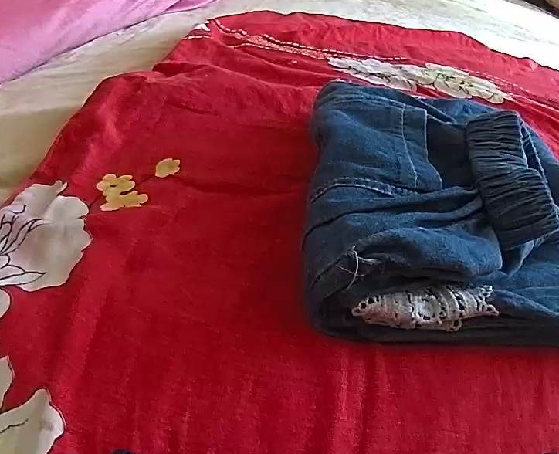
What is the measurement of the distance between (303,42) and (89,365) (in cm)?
47.3

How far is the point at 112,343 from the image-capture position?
186 millimetres

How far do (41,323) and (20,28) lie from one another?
0.464 metres

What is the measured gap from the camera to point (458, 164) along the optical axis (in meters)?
0.243

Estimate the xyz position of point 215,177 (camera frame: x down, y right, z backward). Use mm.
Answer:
(-31, -39, -288)

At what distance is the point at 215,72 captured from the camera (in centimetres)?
36.4

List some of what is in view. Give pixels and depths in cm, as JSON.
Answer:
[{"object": "red floral bedspread", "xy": [262, 435], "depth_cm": 16.0}]

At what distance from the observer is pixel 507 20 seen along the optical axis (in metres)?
1.054

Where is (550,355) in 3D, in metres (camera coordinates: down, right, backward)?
(0.056, 0.126, -0.190)

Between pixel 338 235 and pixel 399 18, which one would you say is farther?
pixel 399 18

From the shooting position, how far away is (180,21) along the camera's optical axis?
0.701 meters

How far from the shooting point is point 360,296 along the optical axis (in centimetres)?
18.3

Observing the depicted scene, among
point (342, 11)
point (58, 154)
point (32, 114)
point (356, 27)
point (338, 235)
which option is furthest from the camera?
point (342, 11)

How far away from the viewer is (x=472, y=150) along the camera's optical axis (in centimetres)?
24.3

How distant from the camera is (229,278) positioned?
0.220 metres

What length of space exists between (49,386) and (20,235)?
9.6 cm

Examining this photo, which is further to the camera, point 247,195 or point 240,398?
point 247,195

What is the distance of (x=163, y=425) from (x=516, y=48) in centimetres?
88.7
